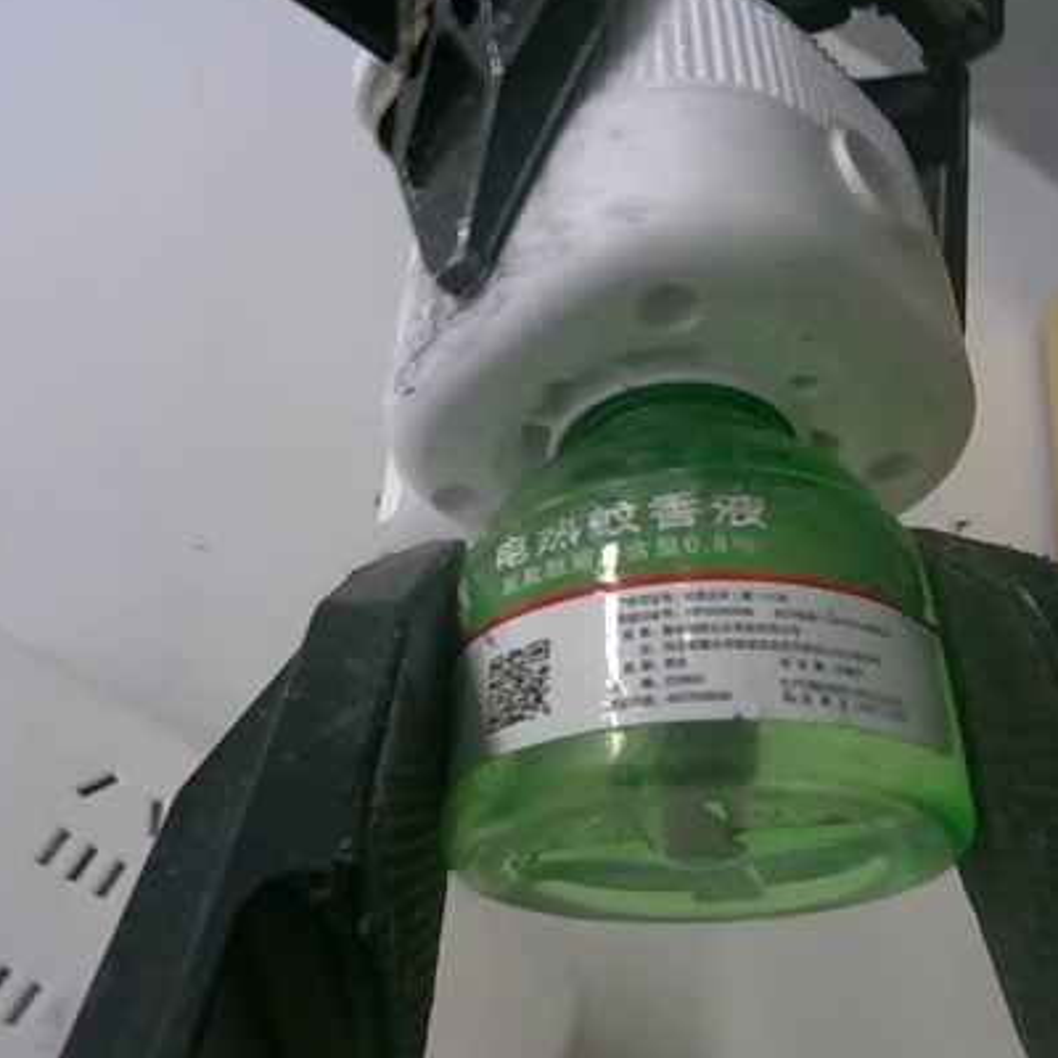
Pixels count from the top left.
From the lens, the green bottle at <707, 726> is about 0.068m away.
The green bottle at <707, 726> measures 0.036m across.
